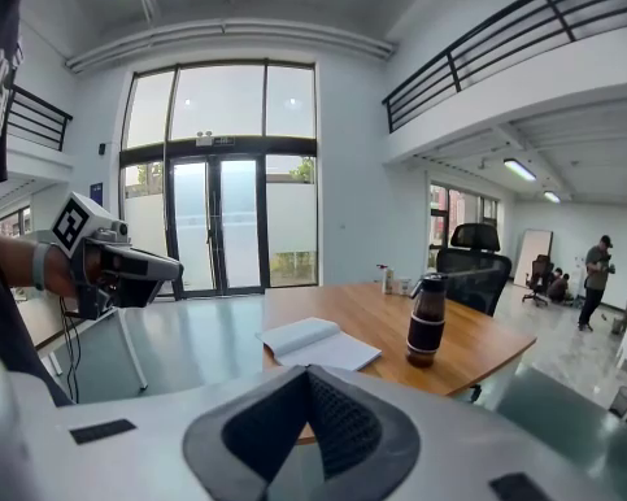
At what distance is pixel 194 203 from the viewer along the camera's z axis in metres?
3.044

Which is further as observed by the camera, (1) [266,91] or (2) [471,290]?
(1) [266,91]

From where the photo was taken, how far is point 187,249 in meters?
3.067

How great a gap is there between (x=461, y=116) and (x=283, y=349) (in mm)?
2828

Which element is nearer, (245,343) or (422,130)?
(245,343)

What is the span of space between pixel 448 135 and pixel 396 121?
140.2 centimetres

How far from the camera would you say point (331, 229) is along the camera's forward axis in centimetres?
329.7

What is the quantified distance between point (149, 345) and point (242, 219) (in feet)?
7.694

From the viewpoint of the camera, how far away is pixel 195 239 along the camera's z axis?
3.091 metres

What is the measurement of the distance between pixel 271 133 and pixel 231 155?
0.812 metres

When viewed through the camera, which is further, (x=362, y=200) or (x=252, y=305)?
(x=362, y=200)

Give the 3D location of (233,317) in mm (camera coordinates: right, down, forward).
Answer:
(-1126, 920, 2509)

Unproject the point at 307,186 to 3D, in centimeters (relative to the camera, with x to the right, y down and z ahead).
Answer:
(-11.4, -116.9, 351.6)

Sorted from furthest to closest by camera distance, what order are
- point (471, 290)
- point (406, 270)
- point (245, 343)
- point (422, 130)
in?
point (406, 270) > point (422, 130) > point (245, 343) > point (471, 290)

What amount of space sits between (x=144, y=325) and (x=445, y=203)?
6.172m

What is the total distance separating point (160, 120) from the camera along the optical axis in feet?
8.966

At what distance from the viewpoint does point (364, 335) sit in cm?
62.5

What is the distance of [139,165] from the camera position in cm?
272.9

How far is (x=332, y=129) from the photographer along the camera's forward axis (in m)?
3.158

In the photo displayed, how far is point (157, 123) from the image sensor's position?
8.956 feet

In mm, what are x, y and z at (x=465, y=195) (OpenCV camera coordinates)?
(3880, -1490, 4319)

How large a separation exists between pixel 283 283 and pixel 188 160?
2803mm

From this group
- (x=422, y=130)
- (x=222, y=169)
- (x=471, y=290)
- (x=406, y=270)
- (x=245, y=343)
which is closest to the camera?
(x=471, y=290)
